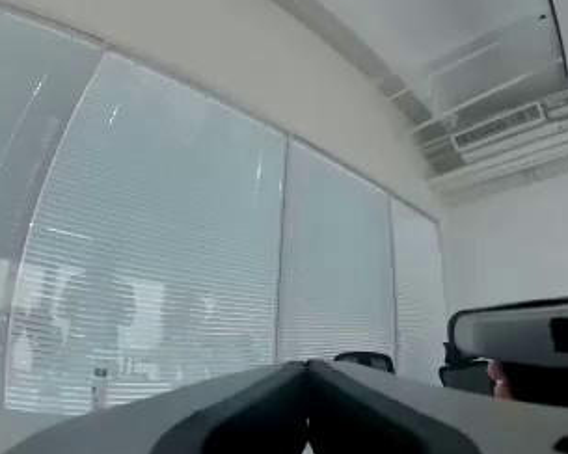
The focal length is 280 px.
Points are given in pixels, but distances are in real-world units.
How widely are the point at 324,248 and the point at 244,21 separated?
5.329 ft

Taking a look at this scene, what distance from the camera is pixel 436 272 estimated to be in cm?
269.6

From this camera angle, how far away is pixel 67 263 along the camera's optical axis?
0.88m

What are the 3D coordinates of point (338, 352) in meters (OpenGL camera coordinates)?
(0.314, -0.752, -1.561)

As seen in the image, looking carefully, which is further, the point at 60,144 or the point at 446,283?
the point at 446,283

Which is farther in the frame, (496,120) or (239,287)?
(496,120)

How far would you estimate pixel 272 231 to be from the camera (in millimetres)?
1487

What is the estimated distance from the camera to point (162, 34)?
4.186 ft

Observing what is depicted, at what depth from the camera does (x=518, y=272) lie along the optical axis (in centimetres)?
249.4

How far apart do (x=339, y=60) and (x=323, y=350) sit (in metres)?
2.47

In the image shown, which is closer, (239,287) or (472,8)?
(239,287)

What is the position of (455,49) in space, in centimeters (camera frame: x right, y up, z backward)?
(156.8, 169.9, -211.1)

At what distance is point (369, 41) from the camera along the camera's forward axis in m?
2.24

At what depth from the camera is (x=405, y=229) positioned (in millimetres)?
2420

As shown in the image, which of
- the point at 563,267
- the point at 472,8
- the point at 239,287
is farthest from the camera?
the point at 563,267

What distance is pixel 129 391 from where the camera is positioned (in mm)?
885

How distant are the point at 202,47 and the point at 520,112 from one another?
322.1cm

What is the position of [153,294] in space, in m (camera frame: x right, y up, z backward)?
(-0.514, -0.263, -1.046)

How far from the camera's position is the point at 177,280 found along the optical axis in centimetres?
112.0

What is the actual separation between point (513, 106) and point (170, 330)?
376.0 centimetres

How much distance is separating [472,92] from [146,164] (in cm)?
316.1

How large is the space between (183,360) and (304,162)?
1.30 metres

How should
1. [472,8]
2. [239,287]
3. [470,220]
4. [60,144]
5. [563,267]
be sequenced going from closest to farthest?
[60,144]
[239,287]
[472,8]
[563,267]
[470,220]
